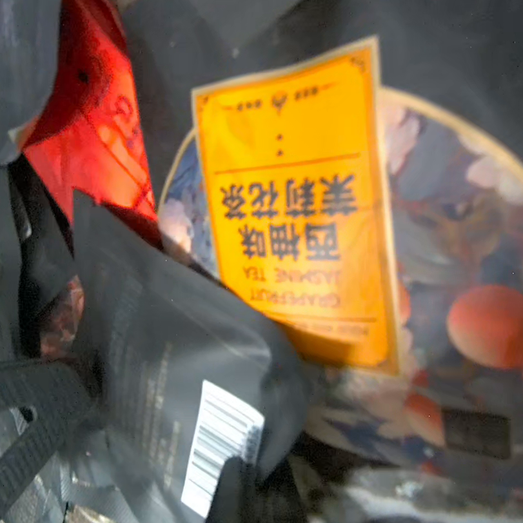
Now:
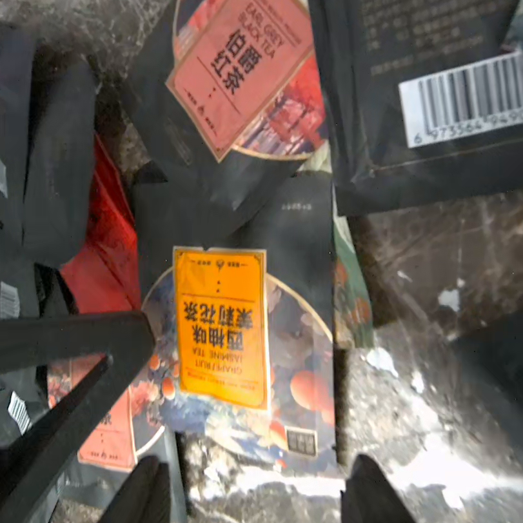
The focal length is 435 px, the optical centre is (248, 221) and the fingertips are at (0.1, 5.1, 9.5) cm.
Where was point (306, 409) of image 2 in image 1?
[485, 367]
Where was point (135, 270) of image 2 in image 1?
[144, 151]
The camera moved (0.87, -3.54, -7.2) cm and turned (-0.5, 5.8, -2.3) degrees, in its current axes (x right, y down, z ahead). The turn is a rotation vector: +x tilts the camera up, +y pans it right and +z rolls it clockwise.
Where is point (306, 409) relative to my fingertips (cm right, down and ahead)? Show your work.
In image 1: (485, 367)
Lens distortion: small
Corrected for the turn = (485, 367) rotated by (0.5, -5.8, 2.3) degrees = (425, 364)
Shift in x = 425 - 306 = 119 px
Pixels from centre = 425 - 248 = 177 px
Depth = (focal length × move right - pixels from centre × move ahead) / shift = (435 × 0.87 - 177 × (-7.2)) / 119 = (378.45 - (-1274.4)) / 119 = 1652.85 / 119 = 13.9 cm
Right of the camera ≈ 1.8 cm
Down from the camera ≈ 5.6 cm
Offset = (right, down, depth) - fingertips = (1.8, 5.6, 13.9) - (0.1, 5.1, 9.5) = (1.7, 0.5, 4.4) cm
Would the fingertips close on that exact spot? no
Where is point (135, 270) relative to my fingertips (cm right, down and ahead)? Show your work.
In image 1: (144, 151)
Lens distortion: small
Corrected for the turn = (144, 151) rotated by (0.5, -5.8, 2.3) degrees = (99, 140)
Shift in y = 140 - 270 = -130 px
Pixels from centre = 140 - 221 = -81 px
Depth = (focal length × move down - pixels from centre × move ahead) / shift = (435 × (-3.54) - (-81) × (-7.2)) / (-130) = (-1539.9 - 583.2) / (-130) = -2123.1 / (-130) = 16.3 cm
Right of the camera = (x - centre x) × depth / focal length = (135 - 248) × 16.3 / 435 = -4.2 cm
Down from the camera = (y - centre y) × depth / focal length = (270 - 221) × 16.3 / 435 = 1.8 cm
Offset = (right, down, depth) - fingertips = (-4.2, 1.8, 16.3) - (0.1, 5.1, 9.5) = (-4.3, -3.3, 6.8) cm
Would the fingertips close on that exact spot? no
